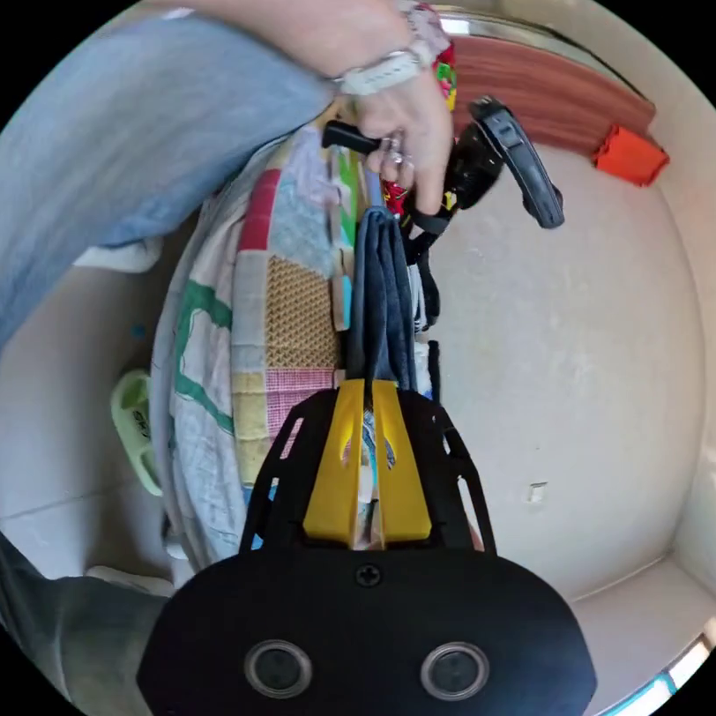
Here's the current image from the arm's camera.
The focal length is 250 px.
what is distance of the surface at [509, 342] to the camera
Report lengths in meters. Just the number.
1.33
The surface at [572, 383] is how far from the camera? Report lengths in meters. Just the number.
1.20
Estimate the camera's range to the surface at [559, 415]. Report lengths in meters. Just the number.
1.22
what's the real distance the surface at [464, 257] to the surface at [559, 415]
Report lengths in meters. Just the number.
1.18
depth from camera for the surface at [577, 317]
Report lengths in meters. Just the number.
1.20
What's the depth of the surface at [456, 341] in this frame? Report lengths in meters. Just the number.
1.41
